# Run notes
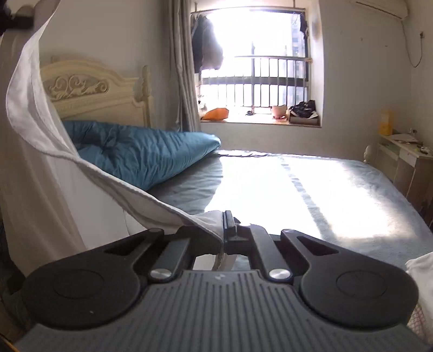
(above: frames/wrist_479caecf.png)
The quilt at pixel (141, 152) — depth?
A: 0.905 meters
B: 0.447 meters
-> A: 0.905 meters
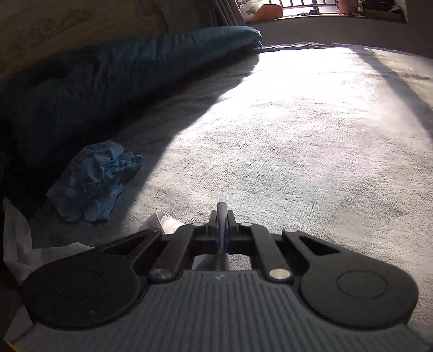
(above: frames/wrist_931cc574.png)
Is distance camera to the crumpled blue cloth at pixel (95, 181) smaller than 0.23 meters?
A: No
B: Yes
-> A: No
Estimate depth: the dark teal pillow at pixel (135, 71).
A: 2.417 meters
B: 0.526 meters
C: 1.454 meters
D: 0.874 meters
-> B: 0.526 meters
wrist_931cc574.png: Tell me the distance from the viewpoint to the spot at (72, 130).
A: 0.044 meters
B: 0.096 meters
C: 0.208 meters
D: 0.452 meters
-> D: 0.452 meters
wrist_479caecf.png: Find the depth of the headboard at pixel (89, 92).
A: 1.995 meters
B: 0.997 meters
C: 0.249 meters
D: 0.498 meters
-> B: 0.997 meters
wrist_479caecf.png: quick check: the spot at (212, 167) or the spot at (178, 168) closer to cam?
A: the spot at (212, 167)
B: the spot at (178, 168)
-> B: the spot at (178, 168)
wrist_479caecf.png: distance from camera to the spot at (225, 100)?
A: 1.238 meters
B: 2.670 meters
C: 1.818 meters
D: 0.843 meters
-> B: 2.670 meters
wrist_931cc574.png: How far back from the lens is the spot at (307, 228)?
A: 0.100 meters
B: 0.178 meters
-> B: 0.178 meters
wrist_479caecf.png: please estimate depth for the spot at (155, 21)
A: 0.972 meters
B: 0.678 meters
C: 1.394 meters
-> C: 1.394 meters
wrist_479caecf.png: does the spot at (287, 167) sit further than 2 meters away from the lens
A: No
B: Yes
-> A: No
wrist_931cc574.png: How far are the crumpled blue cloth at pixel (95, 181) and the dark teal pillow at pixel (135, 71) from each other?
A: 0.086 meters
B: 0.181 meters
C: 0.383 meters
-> C: 0.383 meters
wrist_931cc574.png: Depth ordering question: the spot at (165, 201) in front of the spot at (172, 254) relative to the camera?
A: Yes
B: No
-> B: No
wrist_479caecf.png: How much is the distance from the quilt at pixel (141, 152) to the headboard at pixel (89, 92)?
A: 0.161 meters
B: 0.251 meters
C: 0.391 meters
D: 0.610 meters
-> D: 0.610 meters
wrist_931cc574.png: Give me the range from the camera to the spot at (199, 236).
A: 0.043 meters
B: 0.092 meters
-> B: 0.092 meters
